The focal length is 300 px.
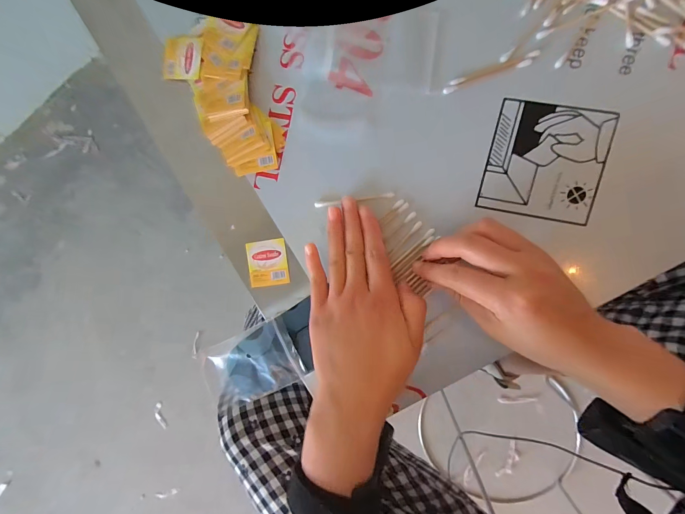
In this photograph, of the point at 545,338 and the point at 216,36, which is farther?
the point at 216,36

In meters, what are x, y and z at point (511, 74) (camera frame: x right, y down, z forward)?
(0.139, -0.150, 0.249)

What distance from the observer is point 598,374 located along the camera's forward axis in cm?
20.1

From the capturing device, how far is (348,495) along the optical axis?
0.629ft

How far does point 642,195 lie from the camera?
388 millimetres

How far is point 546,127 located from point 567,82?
3.8cm

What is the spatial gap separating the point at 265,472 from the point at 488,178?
327 mm

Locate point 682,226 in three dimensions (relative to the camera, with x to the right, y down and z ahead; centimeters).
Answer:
(40.0, -3.6, 35.6)

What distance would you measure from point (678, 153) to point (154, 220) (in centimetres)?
102.9

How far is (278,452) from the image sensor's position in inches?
10.91

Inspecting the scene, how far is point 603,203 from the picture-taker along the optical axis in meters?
0.43

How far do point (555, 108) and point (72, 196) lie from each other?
41.51 inches

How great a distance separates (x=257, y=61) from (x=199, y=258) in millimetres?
725

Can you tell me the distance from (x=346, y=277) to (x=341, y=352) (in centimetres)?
6.2

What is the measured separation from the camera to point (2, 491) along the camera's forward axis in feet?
3.06

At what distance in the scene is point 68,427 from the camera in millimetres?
883

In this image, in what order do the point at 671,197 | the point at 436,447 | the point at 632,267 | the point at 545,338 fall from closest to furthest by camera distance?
the point at 545,338
the point at 671,197
the point at 632,267
the point at 436,447

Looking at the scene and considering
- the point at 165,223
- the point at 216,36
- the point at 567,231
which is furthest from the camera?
the point at 165,223

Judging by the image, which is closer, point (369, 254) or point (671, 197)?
point (369, 254)

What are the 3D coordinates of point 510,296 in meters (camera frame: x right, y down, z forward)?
(0.108, 0.025, 0.194)

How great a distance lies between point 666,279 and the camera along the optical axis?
272 millimetres

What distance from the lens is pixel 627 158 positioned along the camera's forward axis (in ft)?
1.29
